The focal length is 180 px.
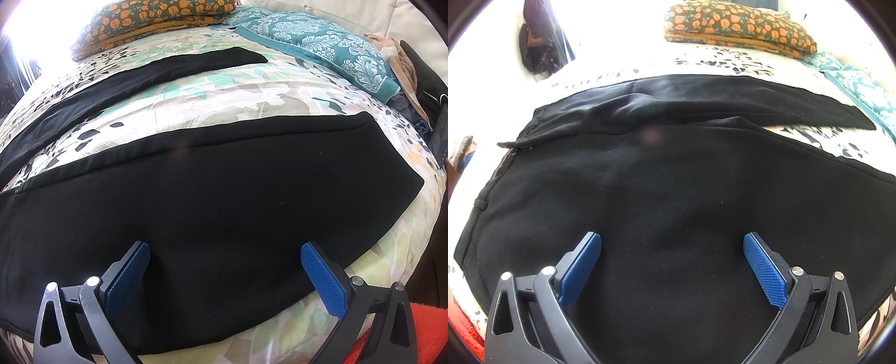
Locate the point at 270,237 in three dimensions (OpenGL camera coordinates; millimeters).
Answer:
(28, -33, -100)

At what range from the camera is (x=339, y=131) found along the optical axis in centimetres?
16.0

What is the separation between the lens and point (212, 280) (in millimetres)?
86

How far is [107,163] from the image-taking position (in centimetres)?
13.0

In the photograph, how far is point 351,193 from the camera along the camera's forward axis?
4.50 inches

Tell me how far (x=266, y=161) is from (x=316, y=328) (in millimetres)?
123

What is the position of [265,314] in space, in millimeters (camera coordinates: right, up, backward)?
(23, -72, -75)

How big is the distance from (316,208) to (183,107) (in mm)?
171

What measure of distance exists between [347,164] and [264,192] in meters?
0.089

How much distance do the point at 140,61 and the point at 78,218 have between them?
1.496 feet

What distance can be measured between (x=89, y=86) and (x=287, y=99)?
0.404 m

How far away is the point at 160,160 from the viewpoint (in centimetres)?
13.3

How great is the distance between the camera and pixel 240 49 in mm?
343

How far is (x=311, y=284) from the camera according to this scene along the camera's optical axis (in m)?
0.083

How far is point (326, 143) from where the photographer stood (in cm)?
14.6

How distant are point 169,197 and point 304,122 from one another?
147 mm

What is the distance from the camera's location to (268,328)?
72 mm

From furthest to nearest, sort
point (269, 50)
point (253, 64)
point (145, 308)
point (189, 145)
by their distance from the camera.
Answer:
point (269, 50), point (253, 64), point (189, 145), point (145, 308)

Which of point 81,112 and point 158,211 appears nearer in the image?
point 158,211

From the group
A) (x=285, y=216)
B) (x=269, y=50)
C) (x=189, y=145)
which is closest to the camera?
(x=285, y=216)

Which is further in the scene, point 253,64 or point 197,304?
point 253,64

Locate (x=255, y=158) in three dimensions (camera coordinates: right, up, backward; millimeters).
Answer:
(24, 18, -134)

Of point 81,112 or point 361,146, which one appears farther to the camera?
point 81,112
